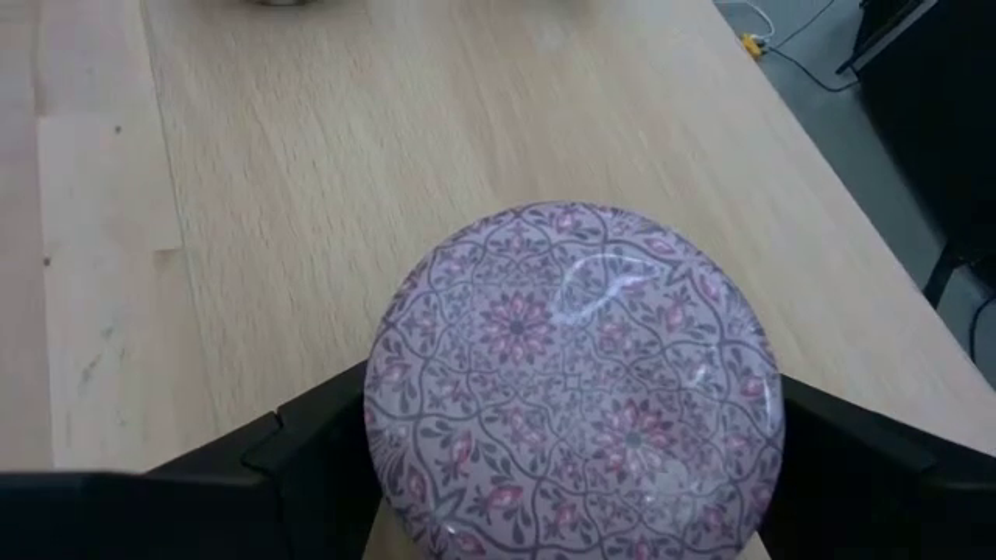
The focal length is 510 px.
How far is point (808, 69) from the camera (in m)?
1.928
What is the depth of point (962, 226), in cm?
162.1
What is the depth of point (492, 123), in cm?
13.5
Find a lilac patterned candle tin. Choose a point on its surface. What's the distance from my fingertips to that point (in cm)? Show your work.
Where the fingertips would meet: at (548, 369), depth ≈ 10.9 cm
Lilac patterned candle tin: at (575, 381), depth ≈ 7.5 cm
Forward = object depth − fingertip depth = 7.5 − 10.9 = -3.4 cm
Right of the fingertips ≈ 0.1 cm
Down from the fingertips ≈ -0.4 cm
Distance = √(forward² + right² + down²) = √((-3.4)² + 0.1² + (-0.4)²) = 3.4 cm
